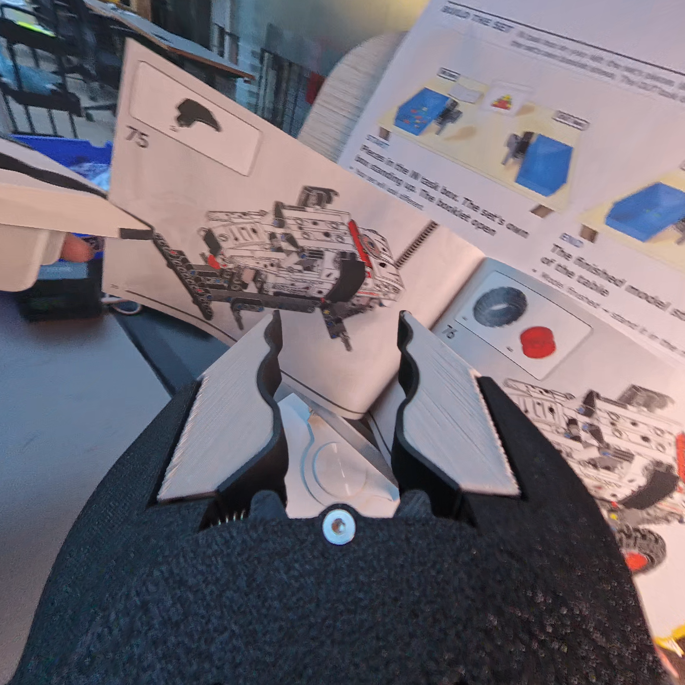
3D distance between the surface at (401,465) and the surface at (123,126) = 20.4 centimeters.
the surface at (72,67) depth (from camera) = 229.8 centimeters.
real distance the surface at (466,308) to the surface at (72,67) = 377.4 centimeters.
estimated depth of the surface at (123,126) = 14.7 centimeters.
depth diff the surface at (34,584) - the surface at (659,430) = 7.4 centimeters.
estimated depth of the surface at (466,308) = 16.4 centimeters.
